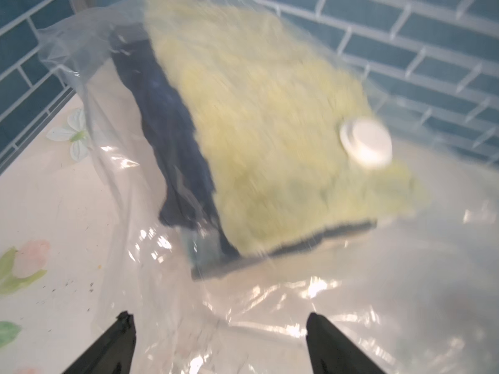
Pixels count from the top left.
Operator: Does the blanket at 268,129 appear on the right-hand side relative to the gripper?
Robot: yep
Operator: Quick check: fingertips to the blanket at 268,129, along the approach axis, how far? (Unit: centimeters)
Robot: 12.3 cm
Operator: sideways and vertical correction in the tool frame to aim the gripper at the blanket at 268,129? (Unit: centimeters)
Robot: 4.1 cm right, then 5.7 cm up
